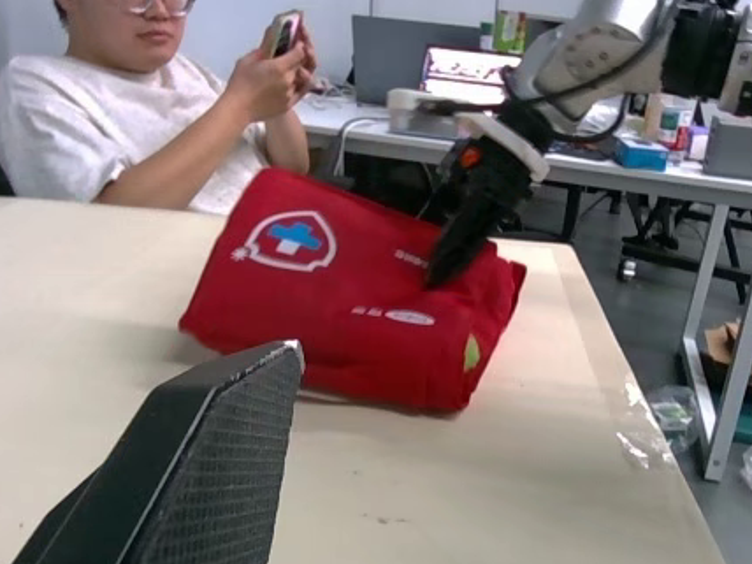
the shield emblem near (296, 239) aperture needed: 5.3 centimetres
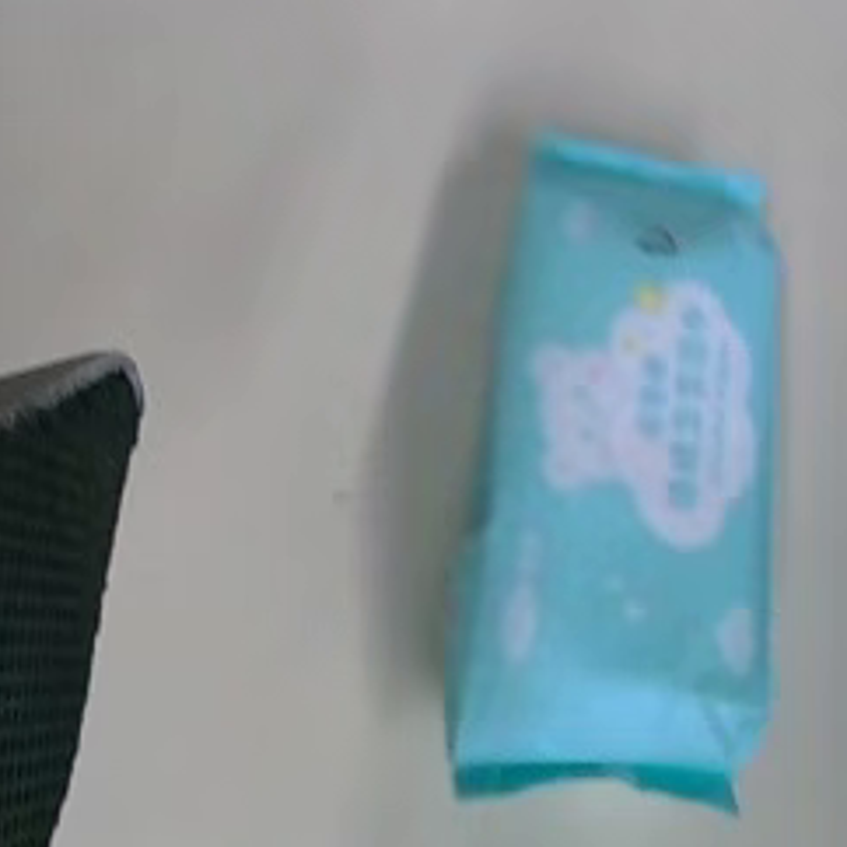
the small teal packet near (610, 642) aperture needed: 4.4 centimetres
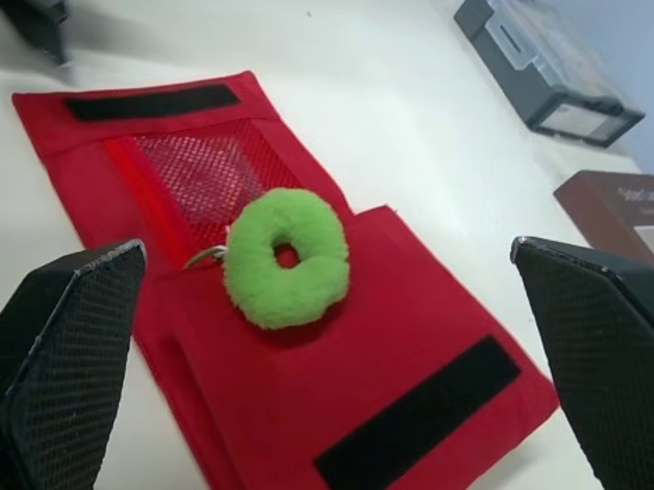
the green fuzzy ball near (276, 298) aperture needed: 5.5 centimetres
